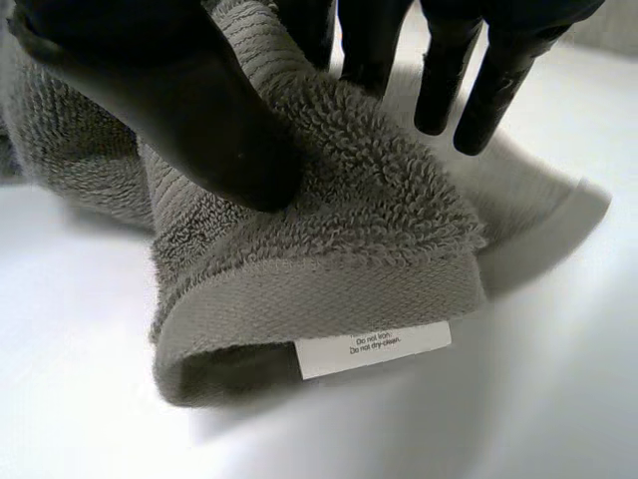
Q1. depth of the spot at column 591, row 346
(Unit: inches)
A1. 8.9 inches

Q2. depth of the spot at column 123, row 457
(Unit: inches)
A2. 7.6 inches

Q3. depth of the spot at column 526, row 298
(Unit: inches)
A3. 9.7 inches

